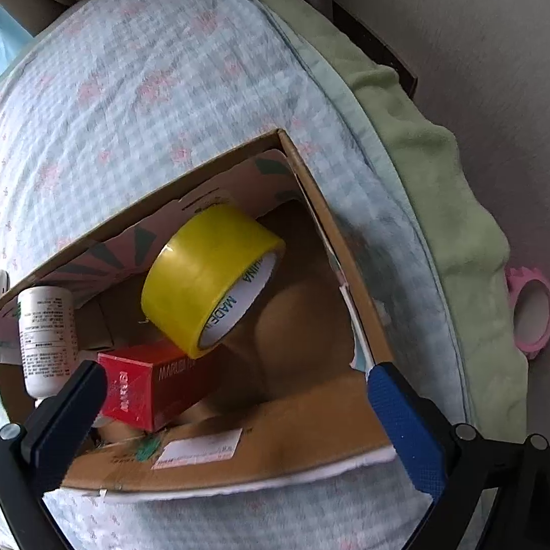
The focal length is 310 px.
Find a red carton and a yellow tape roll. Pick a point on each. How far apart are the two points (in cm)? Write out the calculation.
Red carton: at (143, 386), depth ≈ 15.8 cm
Yellow tape roll: at (210, 275), depth ≈ 15.7 cm
Gap in the image plane ≈ 7.2 cm
Depth gap = 15.8 − 15.7 = 0.1 cm
Distance = √(gap in the image plane² + depth gap²) = √(7.2² + 0.1²) = 7.2 cm
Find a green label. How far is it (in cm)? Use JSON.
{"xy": [147, 447], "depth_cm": 22.3}
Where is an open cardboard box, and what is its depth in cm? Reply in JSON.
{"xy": [339, 256], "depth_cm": 13.3}
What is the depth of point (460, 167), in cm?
21.5
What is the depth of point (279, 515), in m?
0.221
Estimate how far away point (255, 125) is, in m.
0.245
